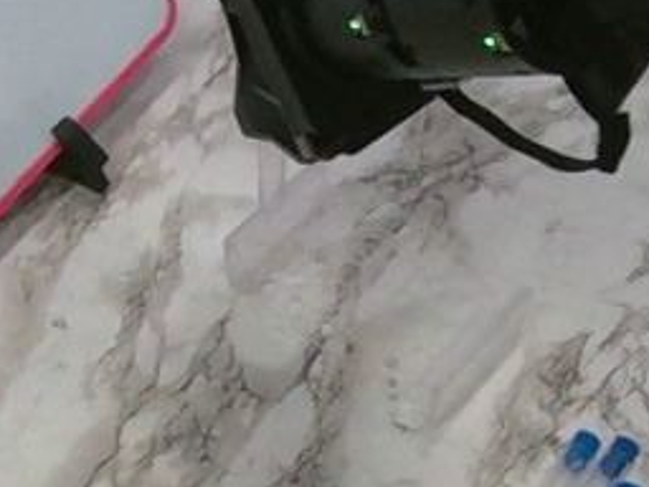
Euclidean distance the surface at (635, 57) to the surface at (46, 358): 0.344 meters
the surface at (313, 374) camera range: 0.533 meters
the surface at (310, 247) to the surface at (143, 282) straight line: 0.089 meters
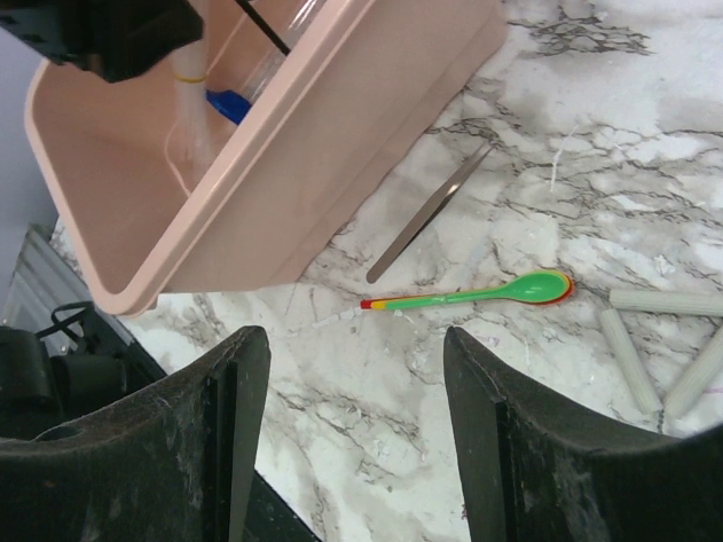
Euclidean distance the surface at (182, 103) to the surface at (232, 55): 0.058 meters
the surface at (279, 501) camera range: 0.384 meters
the surface at (355, 421) to the surface at (59, 335) straight line: 0.397 meters
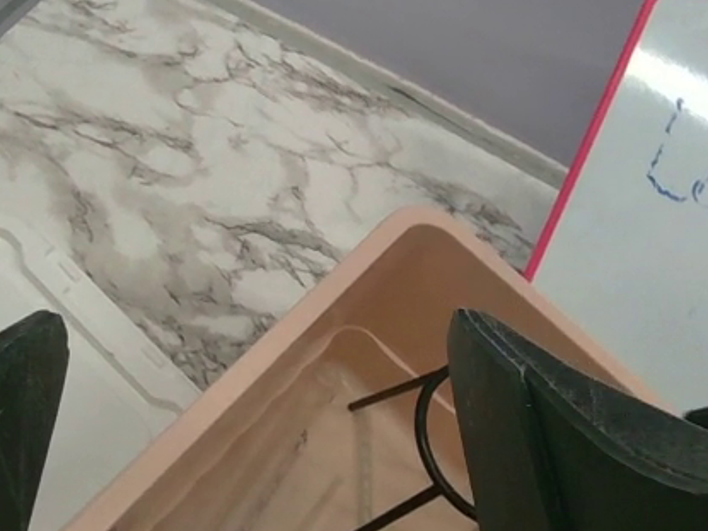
Euclidean distance the surface at (620, 164) to the surface at (181, 178): 0.297 meters
the surface at (181, 178) camera range: 0.522 meters
the surface at (686, 139) to the surface at (470, 289) straight line: 0.201 meters
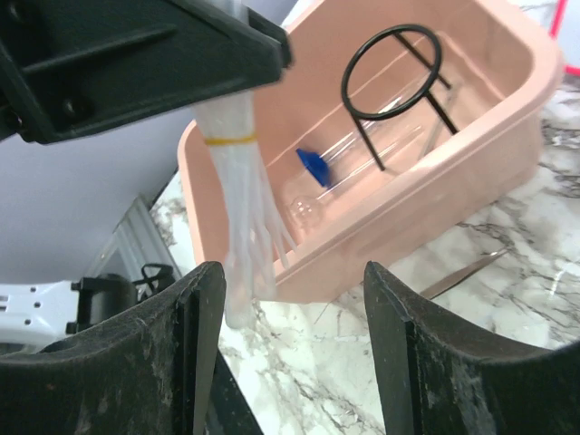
Euclidean distance the surface at (328, 331) to the surface at (507, 189): 0.216 meters
the surface at (328, 331) camera range: 0.402 meters
the surface at (79, 247) to the surface at (492, 182) straight line: 0.706 meters
